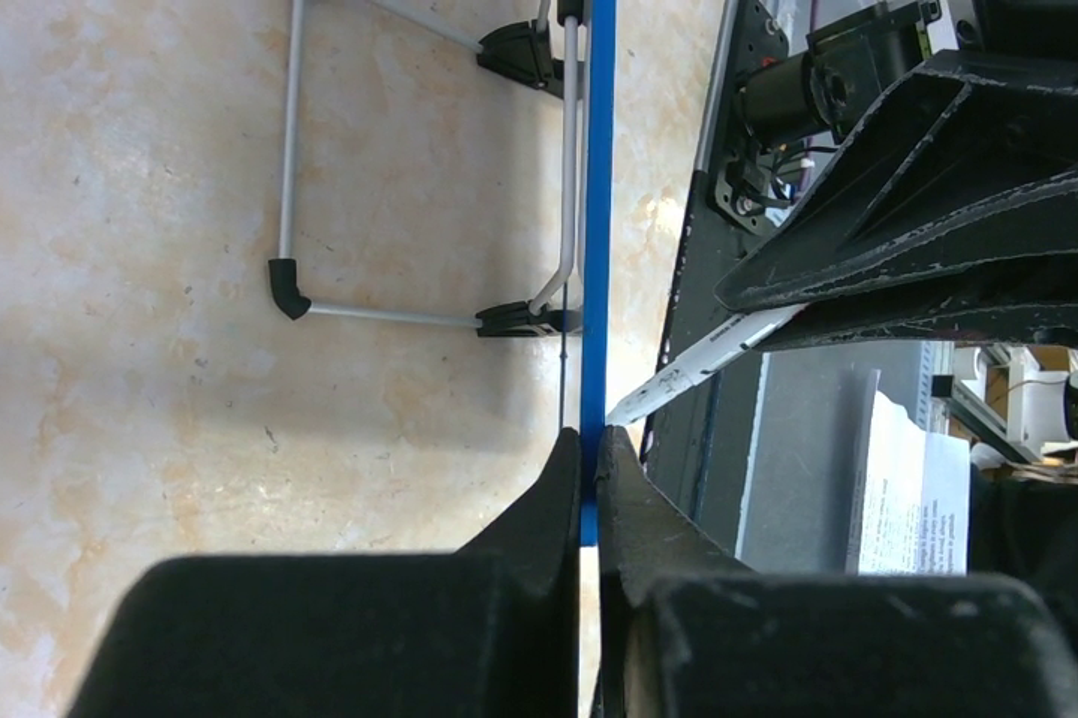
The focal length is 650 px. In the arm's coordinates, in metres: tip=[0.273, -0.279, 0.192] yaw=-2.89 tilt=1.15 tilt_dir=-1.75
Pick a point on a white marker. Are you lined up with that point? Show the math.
White marker: pixel (744, 329)
Where the gripper would land if it went straight down: (316, 436)
Error right in the picture ≈ 0.048 m
Error up in the picture ≈ 0.031 m
Picture right, in the arm's axes = (cos(yaw), sin(yaw)) = (cos(-2.89), sin(-2.89)) = (-0.969, -0.249)
Picture up, in the arm's axes = (-sin(yaw), cos(yaw)) = (0.249, -0.969)
Move = error right × picture right + error up × picture up = 0.048 × (-0.969, -0.249) + 0.031 × (0.249, -0.969) = (-0.039, -0.042) m
Target = tip + move = (0.273, -0.279) + (-0.039, -0.042) = (0.234, -0.321) m
Length of the move = √((-0.039)² + (-0.042)²) = 0.057 m
Lined up (within 0.02 m)? 0.057 ≥ 0.02, so no
